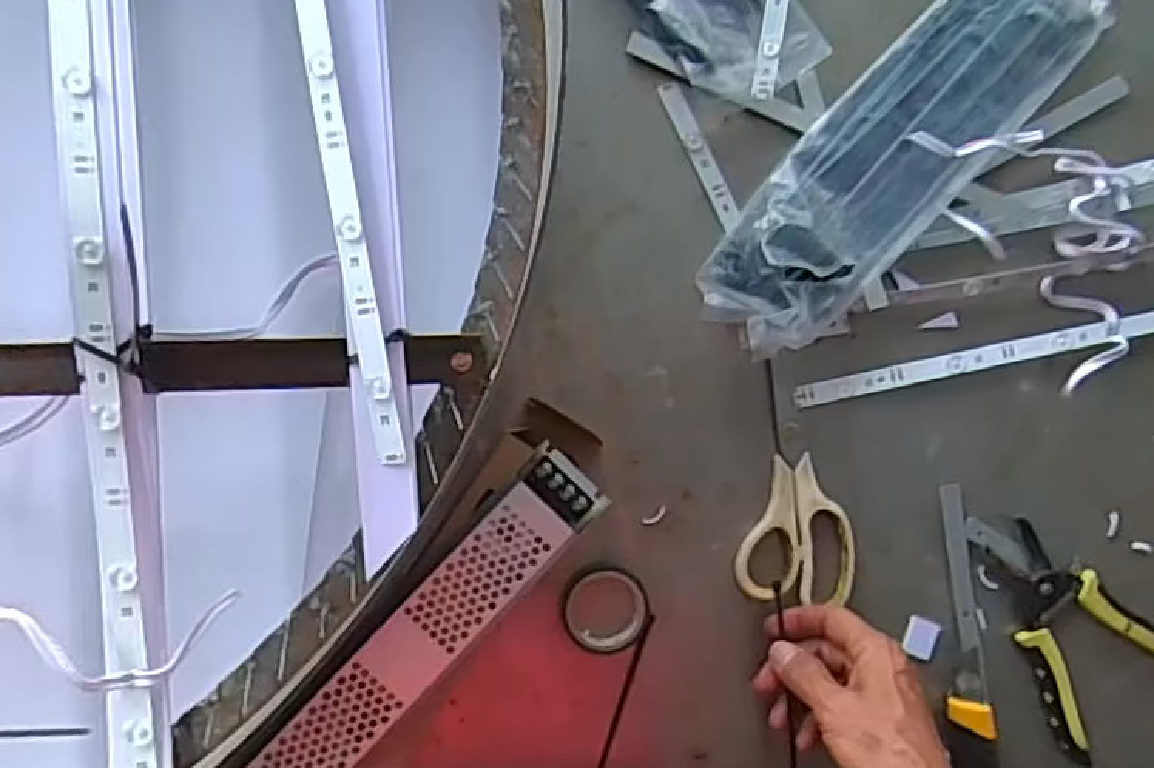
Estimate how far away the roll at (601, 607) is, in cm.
55.6
